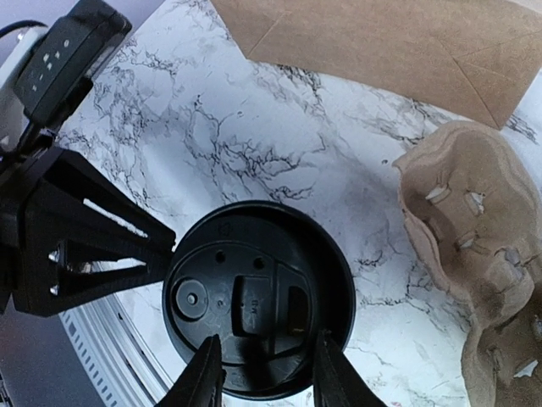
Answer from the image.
So how far away from us is the spot at (242, 253) in this picture (centimetres)? 11.3cm
distance from camera to the spot at (236, 127) (centimetres)? 27.6cm
Who's closer to the camera, the spot at (93, 136) or the spot at (318, 195)? the spot at (318, 195)
I'm wondering how far the spot at (222, 125) is from the spot at (265, 133). Use centimetres. 5.0cm
What's the camera's distance to the spot at (222, 125) (centimetres)? 28.3cm
